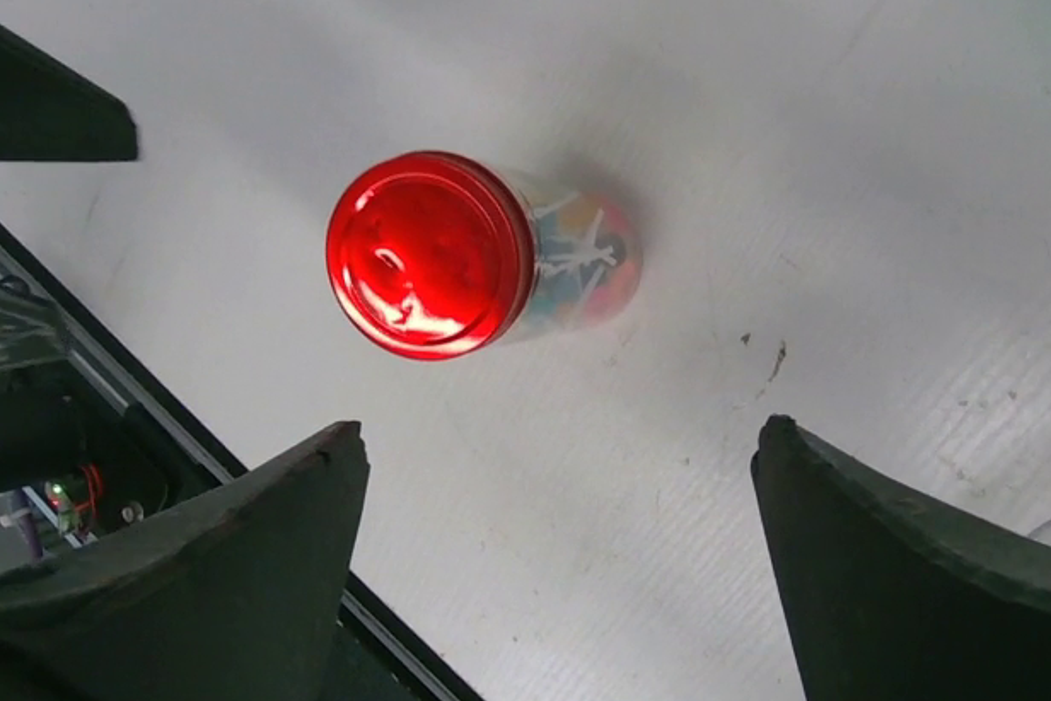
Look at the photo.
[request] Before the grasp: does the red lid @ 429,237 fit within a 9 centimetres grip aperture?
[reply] yes
